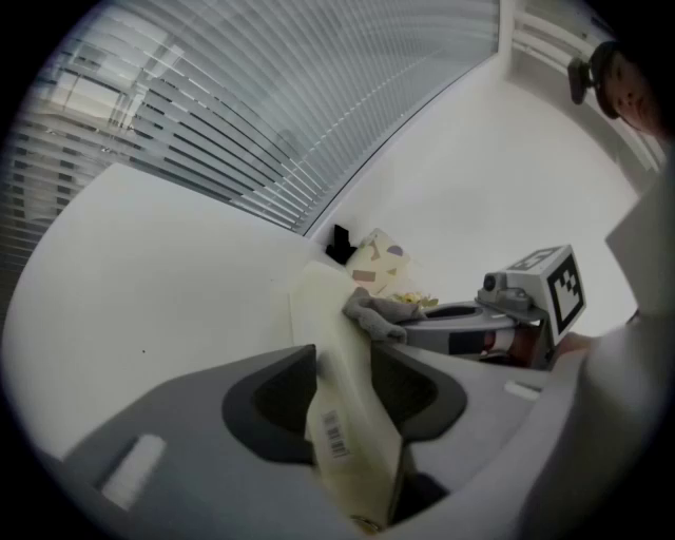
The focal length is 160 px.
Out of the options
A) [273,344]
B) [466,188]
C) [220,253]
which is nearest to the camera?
[273,344]

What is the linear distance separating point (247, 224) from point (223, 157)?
0.150 metres

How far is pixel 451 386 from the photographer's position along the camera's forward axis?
0.131ft

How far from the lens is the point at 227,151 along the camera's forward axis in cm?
23.4

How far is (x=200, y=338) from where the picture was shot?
87mm

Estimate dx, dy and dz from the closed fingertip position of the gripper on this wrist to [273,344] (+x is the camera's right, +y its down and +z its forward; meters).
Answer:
(-0.068, 0.016, 0.023)

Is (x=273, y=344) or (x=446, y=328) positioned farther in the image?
(x=273, y=344)

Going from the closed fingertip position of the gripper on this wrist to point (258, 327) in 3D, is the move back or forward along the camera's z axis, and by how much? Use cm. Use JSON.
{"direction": "forward", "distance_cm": 2.5}

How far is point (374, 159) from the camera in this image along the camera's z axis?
17.97 inches

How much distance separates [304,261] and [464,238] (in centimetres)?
61.0

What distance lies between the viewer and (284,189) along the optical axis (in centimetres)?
38.7

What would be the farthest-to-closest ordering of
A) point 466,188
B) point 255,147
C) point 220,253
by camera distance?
point 466,188
point 255,147
point 220,253

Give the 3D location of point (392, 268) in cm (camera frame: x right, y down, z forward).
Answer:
(17.9, -0.3, 51.1)

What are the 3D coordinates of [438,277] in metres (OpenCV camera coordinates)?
(0.392, 0.034, 0.568)

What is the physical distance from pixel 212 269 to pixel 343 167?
1.543 feet

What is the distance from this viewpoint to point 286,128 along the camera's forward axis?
0.271 meters

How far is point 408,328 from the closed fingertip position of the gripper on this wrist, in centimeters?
5.2

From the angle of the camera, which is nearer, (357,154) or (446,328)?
(446,328)

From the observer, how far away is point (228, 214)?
256 mm

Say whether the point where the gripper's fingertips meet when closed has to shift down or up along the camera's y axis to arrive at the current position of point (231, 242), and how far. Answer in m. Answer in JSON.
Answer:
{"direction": "up", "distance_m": 0.093}

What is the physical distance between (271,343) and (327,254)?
0.422m

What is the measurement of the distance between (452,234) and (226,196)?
2.478 feet

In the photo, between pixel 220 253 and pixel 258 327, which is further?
pixel 220 253

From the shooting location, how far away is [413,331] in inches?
4.72

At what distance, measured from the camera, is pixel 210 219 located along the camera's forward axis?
0.654 ft

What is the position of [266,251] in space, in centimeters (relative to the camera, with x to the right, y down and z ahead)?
(-12.5, -3.1, 25.9)

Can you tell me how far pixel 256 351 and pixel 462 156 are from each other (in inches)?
37.74
